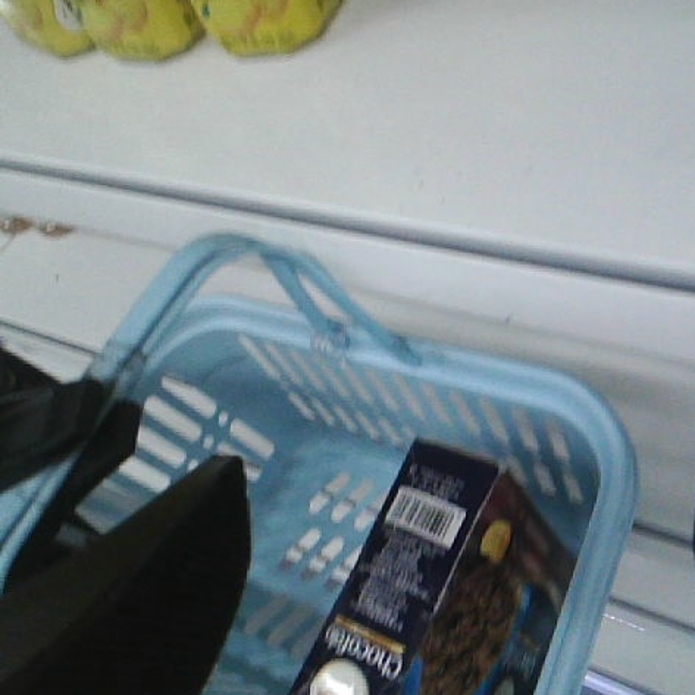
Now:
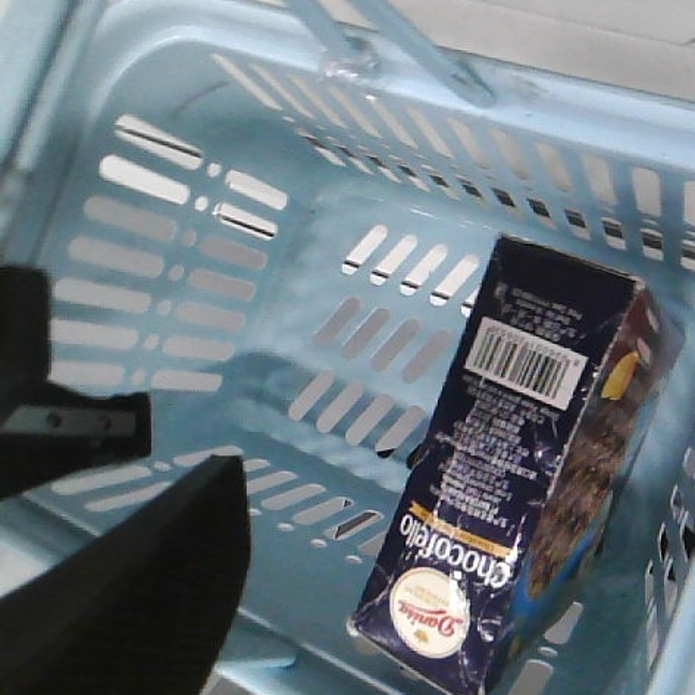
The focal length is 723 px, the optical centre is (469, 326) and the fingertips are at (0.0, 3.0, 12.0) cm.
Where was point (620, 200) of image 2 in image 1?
[511, 440]
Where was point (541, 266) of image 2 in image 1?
[440, 453]
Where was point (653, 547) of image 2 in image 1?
out of view
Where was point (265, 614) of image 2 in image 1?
out of view
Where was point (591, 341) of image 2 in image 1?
[469, 500]
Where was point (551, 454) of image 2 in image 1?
[439, 581]
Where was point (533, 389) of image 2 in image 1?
[429, 531]
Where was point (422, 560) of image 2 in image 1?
[337, 656]
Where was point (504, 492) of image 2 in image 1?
[403, 604]
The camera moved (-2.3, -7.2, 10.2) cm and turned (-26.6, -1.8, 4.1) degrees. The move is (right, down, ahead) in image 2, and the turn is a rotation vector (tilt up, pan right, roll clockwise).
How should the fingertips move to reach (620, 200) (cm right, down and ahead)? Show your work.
Same point in image 1: (511, 440)
Lens distortion: small
Without the rotation = (511, 440) rotated by (26.6, 1.8, -4.1) degrees = (532, 92)
Disparity in y = 92 - 200 = -108 px
Pixels from centre = 92 - 326 = -234 px
Depth = (focal length × move down - pixels from centre × move ahead) / disparity = (723 × (-7.2) - (-234) × 10.2) / (-108) = (-5205.6 - (-2386.8)) / (-108) = -2818.8 / (-108) = 26.1 cm
Right of the camera = (x - centre x) × depth / focal length = (620 - 469) × 26.1 / 723 = 5.5 cm
Down from the camera = (y - centre y) × depth / focal length = (200 - 326) × 26.1 / 723 = -4.5 cm
From the fingertips = (right, down, depth) - fingertips = (5.5, -4.5, 26.1) - (0.0, 3.0, 12.0) = (5.5, -7.5, 14.1) cm
Between the fingers? no
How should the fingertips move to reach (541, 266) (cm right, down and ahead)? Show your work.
Same point in image 1: (440, 453)
Lens distortion: small
Without the rotation = (440, 453) rotated by (26.6, 1.8, -4.1) degrees = (460, 111)
Disparity in y = 111 - 266 = -155 px
Pixels from centre = 111 - 326 = -215 px
Depth = (focal length × move down - pixels from centre × move ahead) / disparity = (723 × (-7.2) - (-215) × 10.2) / (-155) = (-5205.6 - (-2193)) / (-155) = -3012.6 / (-155) = 19.4 cm
Right of the camera = (x - centre x) × depth / focal length = (541 - 469) × 19.4 / 723 = 1.9 cm
Down from the camera = (y - centre y) × depth / focal length = (266 - 326) × 19.4 / 723 = -1.6 cm
From the fingertips = (right, down, depth) - fingertips = (1.9, -1.6, 19.4) - (0.0, 3.0, 12.0) = (1.9, -4.6, 7.4) cm
Between the fingers? no
